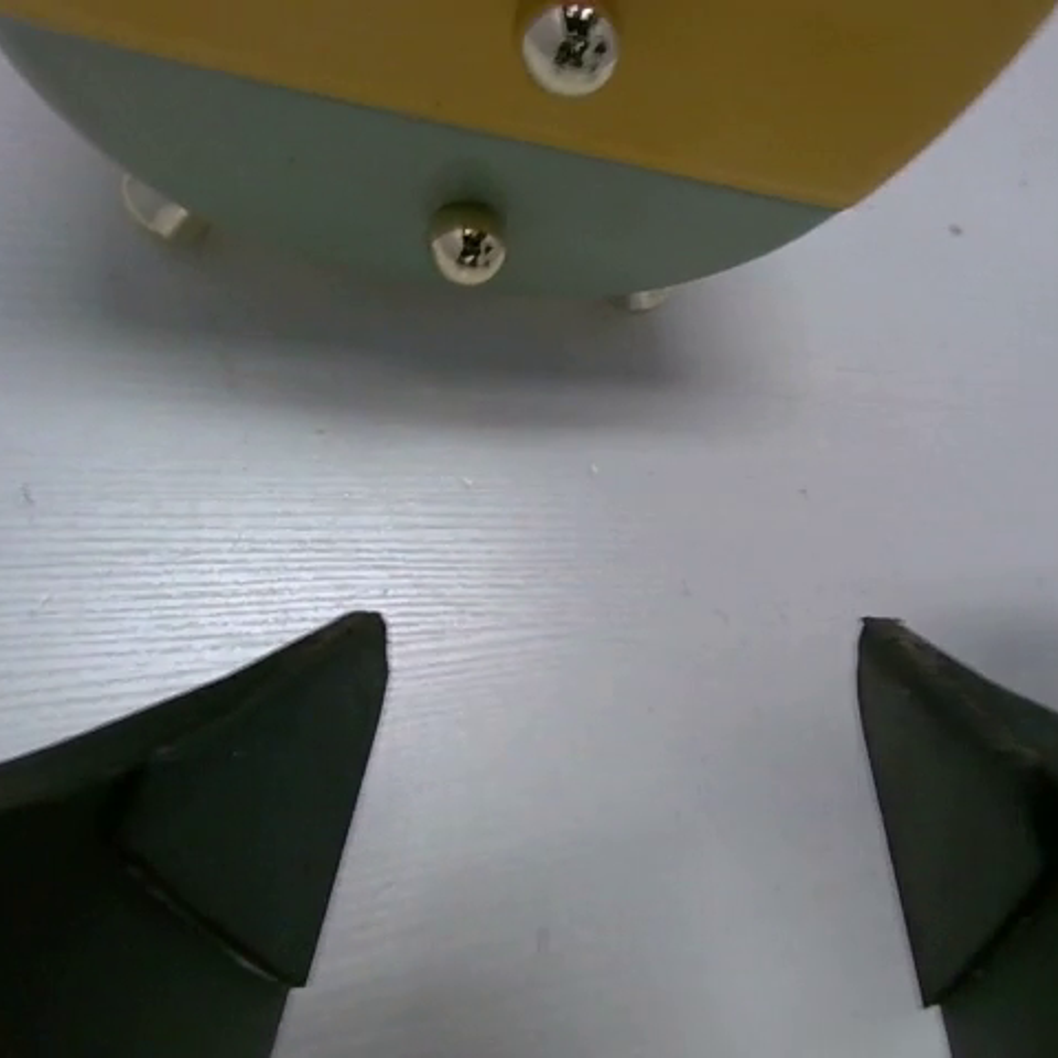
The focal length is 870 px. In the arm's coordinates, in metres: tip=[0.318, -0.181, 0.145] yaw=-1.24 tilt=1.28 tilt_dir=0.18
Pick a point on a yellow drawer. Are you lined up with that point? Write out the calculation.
Yellow drawer: pixel (801, 100)
Going straight down, the gripper lands at: (435, 731)
Gap right in the image ~ 0.039 m
Gap up in the image ~ 0.132 m
Image right, in the arm's axes = (cos(yaw), sin(yaw)) = (cos(-1.24), sin(-1.24)) = (0.325, -0.946)
Image up, in the arm's axes = (-sin(yaw), cos(yaw)) = (0.946, 0.325)
Move = gap right * image right + gap up * image up = 0.039 * (0.325, -0.946) + 0.132 * (0.946, 0.325) = (0.138, 0.006) m
New position = tip + move = (0.318, -0.181) + (0.138, 0.006) = (0.456, -0.175) m
Distance to move = sqrt(0.138**2 + 0.006**2) = 0.138 m
Lined up (within 0.02 m)? 0.138 >= 0.02, so no
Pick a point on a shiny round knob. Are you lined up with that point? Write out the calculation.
Shiny round knob: pixel (569, 42)
Going straight down, the gripper lands at: (435, 731)
Gap right in the image ~ -0.019 m (measured in the arm's xy plane; from this camera angle, the point appears right of the landing spot)
Gap up in the image ~ 0.117 m
Image right, in the arm's axes = (cos(yaw), sin(yaw)) = (cos(-1.24), sin(-1.24)) = (0.325, -0.946)
Image up, in the arm's axes = (-sin(yaw), cos(yaw)) = (0.946, 0.325)
Move = gap right * image right + gap up * image up = -0.019 * (0.325, -0.946) + 0.117 * (0.946, 0.325) = (0.105, 0.056) m
New position = tip + move = (0.318, -0.181) + (0.105, 0.056) = (0.423, -0.125) m
Distance to move = sqrt(0.105**2 + 0.056**2) = 0.119 m
Lined up (within 0.02 m)? 0.119 >= 0.02, so no
